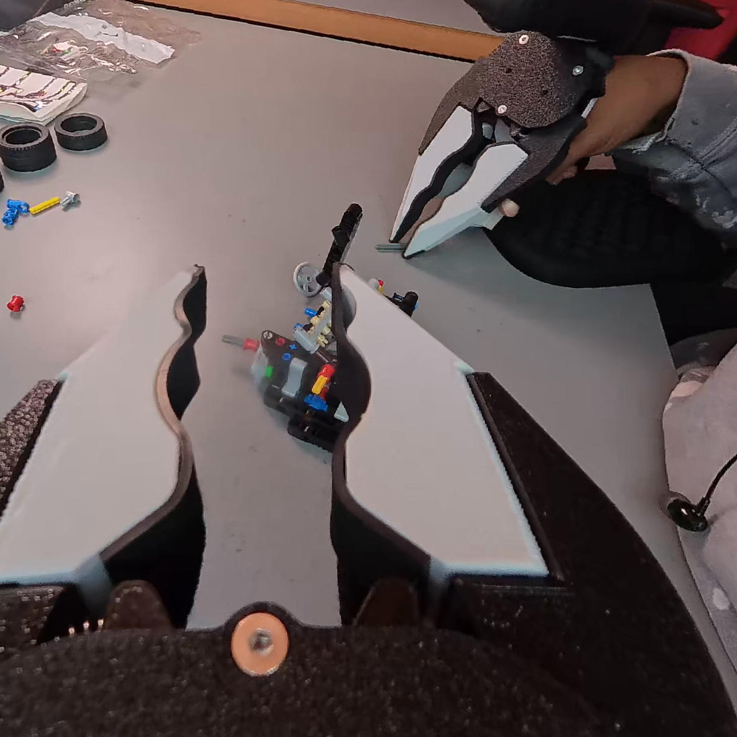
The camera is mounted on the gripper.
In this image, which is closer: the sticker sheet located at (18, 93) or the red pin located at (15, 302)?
red pin
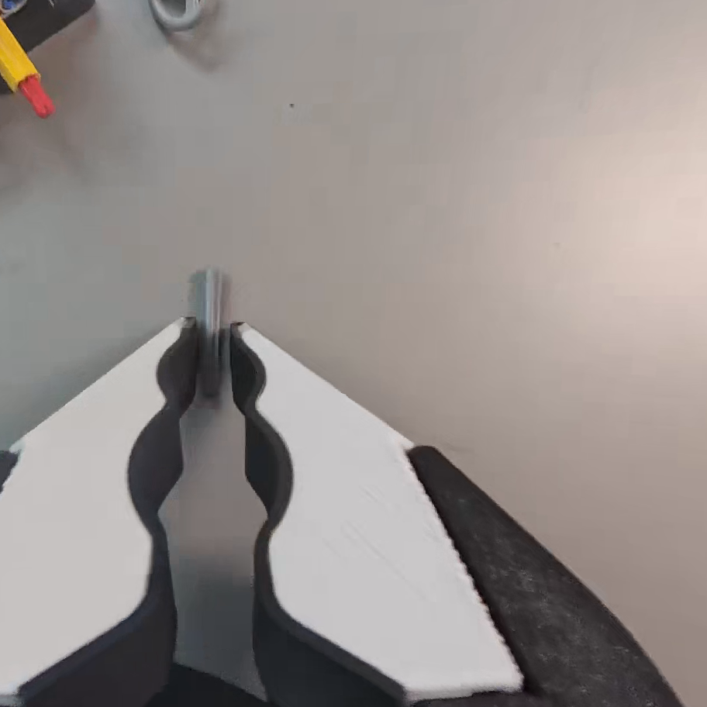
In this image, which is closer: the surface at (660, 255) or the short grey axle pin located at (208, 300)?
short grey axle pin located at (208, 300)
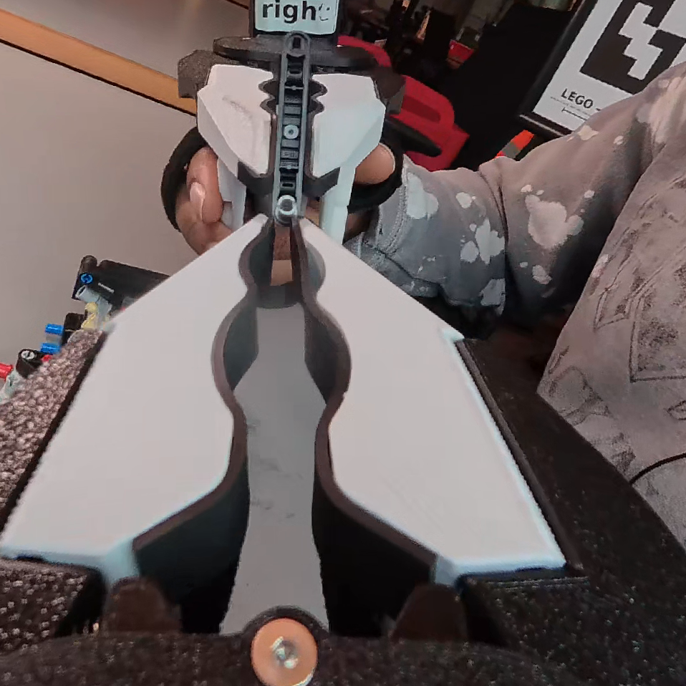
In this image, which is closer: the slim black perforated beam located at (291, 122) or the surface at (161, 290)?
surface at (161, 290)
